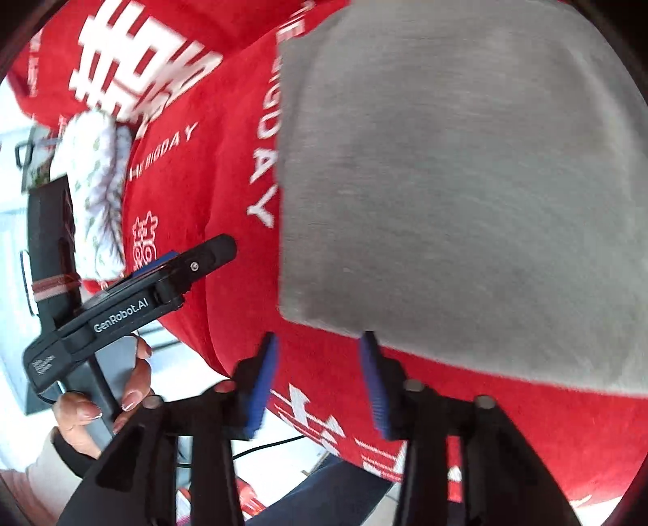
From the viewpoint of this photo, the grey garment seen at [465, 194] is 9.4 centimetres away.
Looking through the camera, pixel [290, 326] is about 18.0 centimetres away.
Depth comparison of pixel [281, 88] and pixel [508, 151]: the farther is pixel [281, 88].
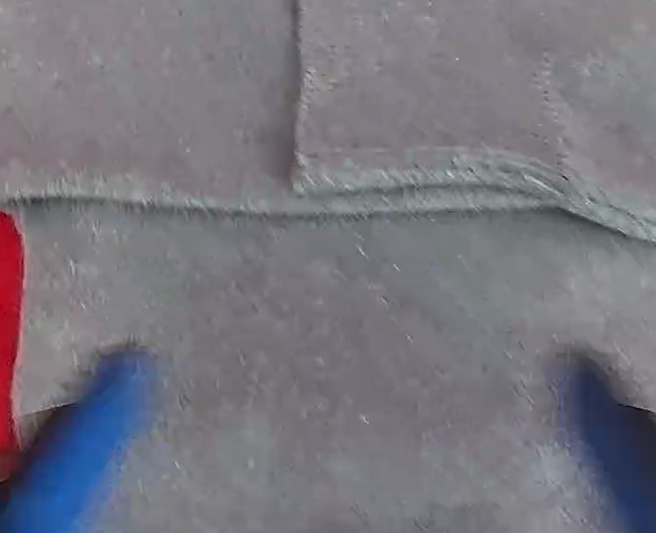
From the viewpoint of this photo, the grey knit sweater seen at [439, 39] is 15.7 centimetres away.
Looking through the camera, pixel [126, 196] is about 15.2 centimetres away.
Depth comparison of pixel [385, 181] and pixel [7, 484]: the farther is pixel [385, 181].
